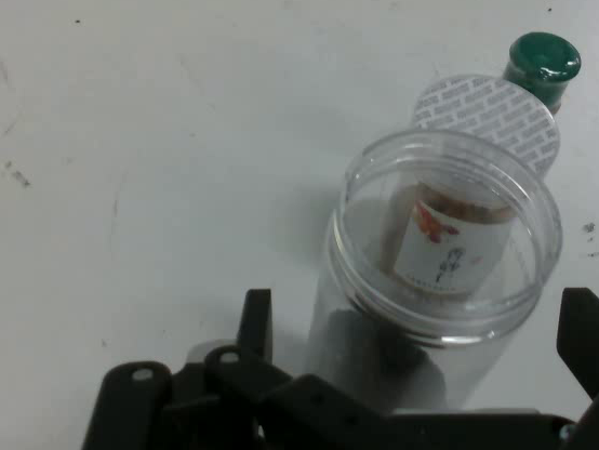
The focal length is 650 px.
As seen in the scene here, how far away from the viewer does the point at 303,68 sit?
0.47 meters

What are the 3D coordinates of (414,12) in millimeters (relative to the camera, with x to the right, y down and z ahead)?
(90, -165, 513)

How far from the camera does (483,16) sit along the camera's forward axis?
1.686 ft

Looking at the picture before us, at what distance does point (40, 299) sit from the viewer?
35.0cm

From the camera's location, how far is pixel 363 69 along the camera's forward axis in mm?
470

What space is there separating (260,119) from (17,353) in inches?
8.06

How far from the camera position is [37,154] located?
408 millimetres

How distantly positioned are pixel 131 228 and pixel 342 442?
11.73 inches

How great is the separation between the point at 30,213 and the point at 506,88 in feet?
0.88

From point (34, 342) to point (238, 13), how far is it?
0.944ft

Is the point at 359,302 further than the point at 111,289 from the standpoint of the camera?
No

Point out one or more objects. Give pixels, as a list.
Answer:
- clear jar (440,266)

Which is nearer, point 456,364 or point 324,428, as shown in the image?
point 324,428

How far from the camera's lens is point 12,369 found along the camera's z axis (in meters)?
0.33

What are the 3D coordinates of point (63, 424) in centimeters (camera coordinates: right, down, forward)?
(-11.1, 9.4, 31.2)

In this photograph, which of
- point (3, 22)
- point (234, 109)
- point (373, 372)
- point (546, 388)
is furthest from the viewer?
point (3, 22)

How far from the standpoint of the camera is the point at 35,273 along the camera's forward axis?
0.36 meters

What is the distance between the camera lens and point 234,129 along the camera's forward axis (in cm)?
42.9
